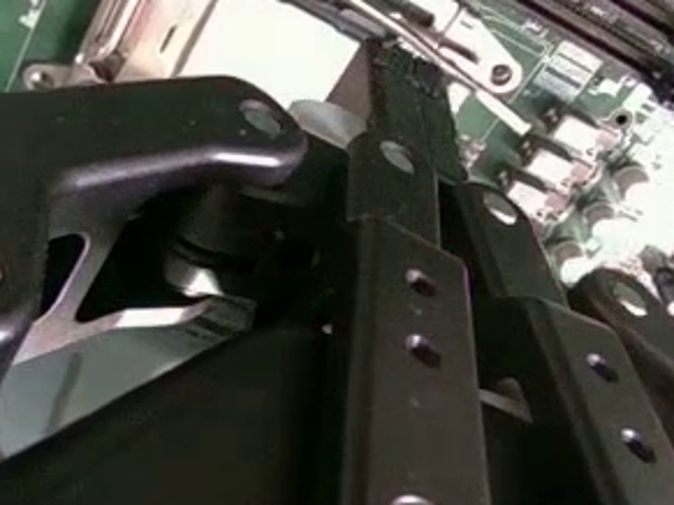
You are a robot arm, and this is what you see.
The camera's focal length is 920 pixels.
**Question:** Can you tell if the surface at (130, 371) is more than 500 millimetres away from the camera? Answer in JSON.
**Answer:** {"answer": false}

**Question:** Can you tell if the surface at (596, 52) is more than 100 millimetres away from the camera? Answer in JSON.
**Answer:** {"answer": true}

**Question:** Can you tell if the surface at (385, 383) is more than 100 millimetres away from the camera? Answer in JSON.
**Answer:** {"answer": false}

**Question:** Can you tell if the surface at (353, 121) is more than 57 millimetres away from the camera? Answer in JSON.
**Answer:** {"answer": true}

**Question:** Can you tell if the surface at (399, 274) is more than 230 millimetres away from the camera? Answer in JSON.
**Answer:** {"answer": false}

